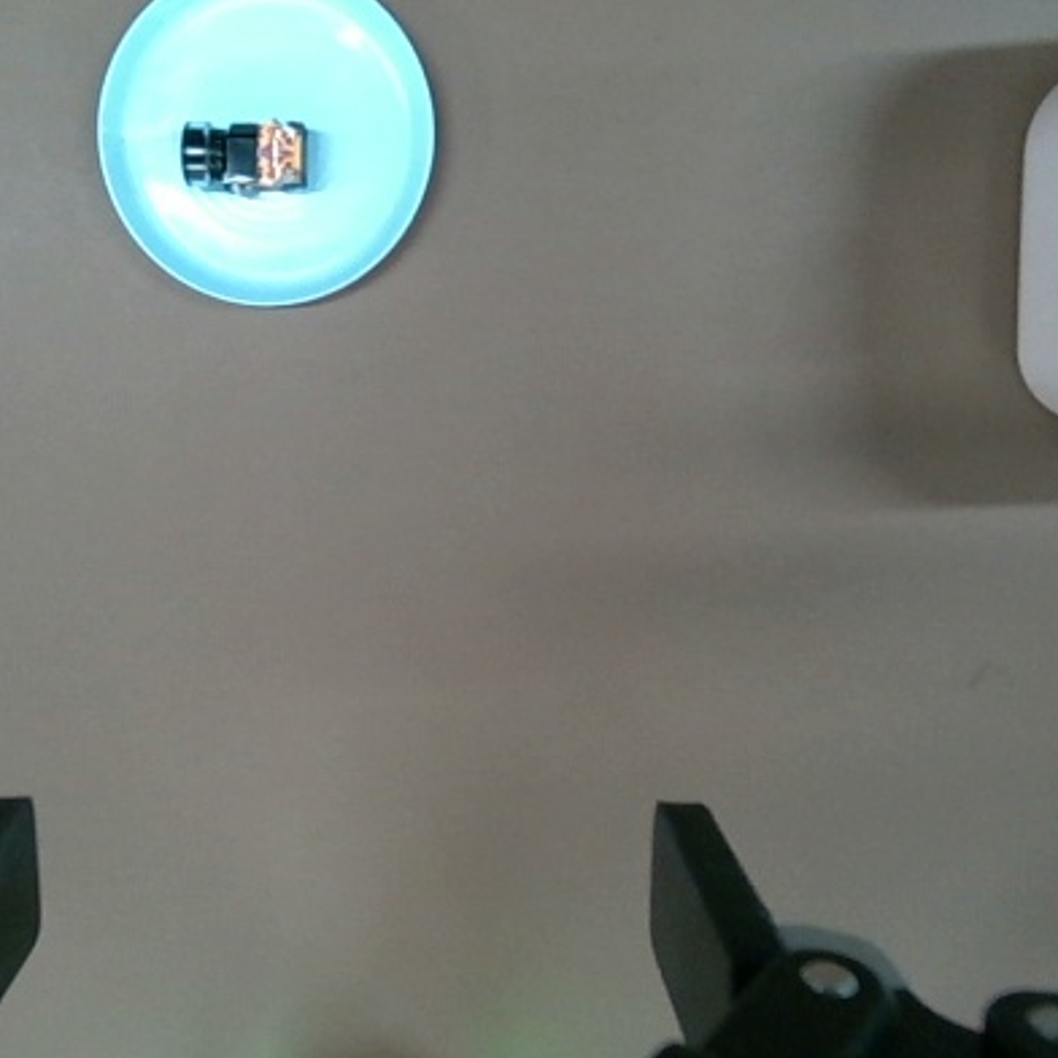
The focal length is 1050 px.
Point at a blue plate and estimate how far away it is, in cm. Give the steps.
Position in the image: (255, 36)
Endpoints: (98, 130), (433, 130)
Span in pixels = 433 − 98 = 335 px
Real span ≈ 18.5 cm
Distance from the camera = focal length × real span / span in pixels = 1050 × 18.5 / 335 = 58.0 cm
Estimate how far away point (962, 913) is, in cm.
65.9
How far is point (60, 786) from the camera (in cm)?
66.3
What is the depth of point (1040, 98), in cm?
57.5
